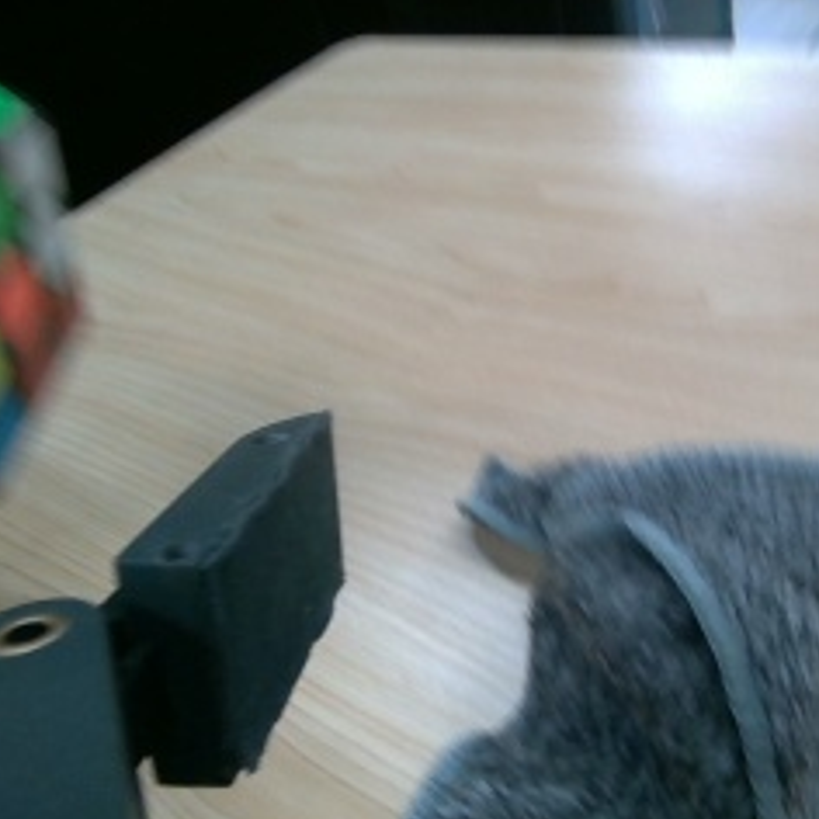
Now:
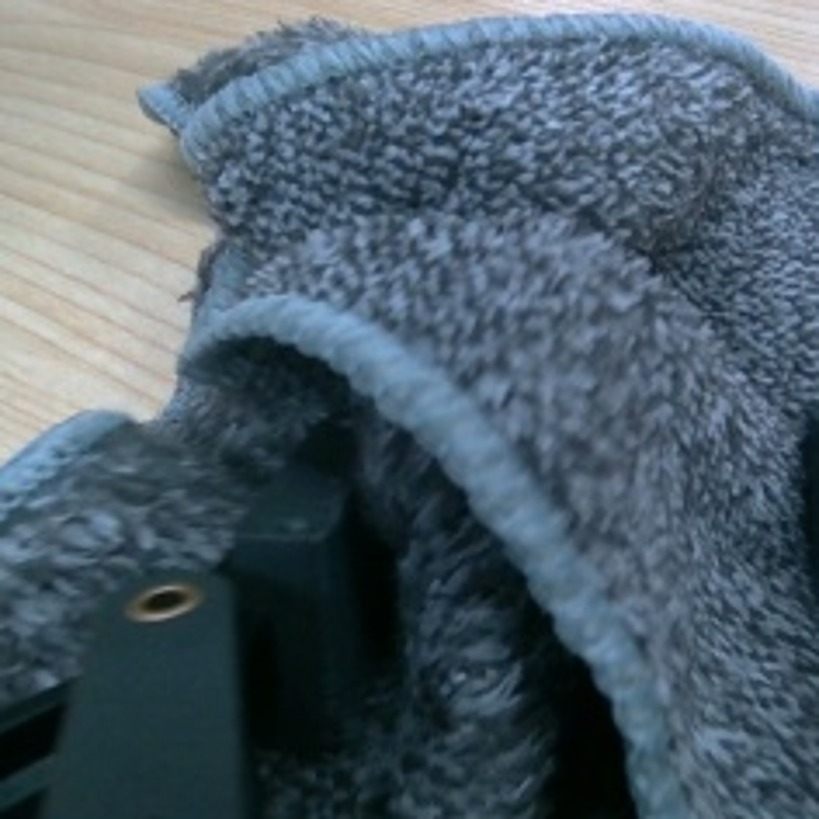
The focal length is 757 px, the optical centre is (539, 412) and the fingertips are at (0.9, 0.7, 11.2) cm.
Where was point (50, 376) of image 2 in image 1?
[426, 668]
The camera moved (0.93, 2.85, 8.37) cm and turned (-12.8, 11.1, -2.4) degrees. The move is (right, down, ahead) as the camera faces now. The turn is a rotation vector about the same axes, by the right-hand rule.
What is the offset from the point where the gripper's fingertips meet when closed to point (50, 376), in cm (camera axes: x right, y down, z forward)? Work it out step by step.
Same point in image 1: (426, 668)
Lens distortion: small
Corrected for the turn = (426, 668) rotated by (12.8, -11.1, 2.4) degrees = (271, 490)
Disparity in x = 271 − 50 = 221 px
Pixels from centre = 271 − 539 = -268 px
Depth = (focal length × move right − pixels from centre × move ahead) ÷ disparity = (757 × 0.93 − (-268) × 8.37) ÷ 221 = (704.01 − (-2243.16)) ÷ 221 = 2947.17 ÷ 221 = 13.3 cm
Right of the camera = (x − centre x) × depth ÷ focal length = (50 − 539) × 13.3 ÷ 757 = -8.6 cm
Down from the camera = (y − centre y) × depth ÷ focal length = (376 − 412) × 13.3 ÷ 757 = -0.6 cm
Offset = (right, down, depth) − fingertips = (-8.6, -0.6, 13.3) − (0.9, 0.7, 11.2) = (-9.5, -1.3, 2.1) cm
Between the fingers? no
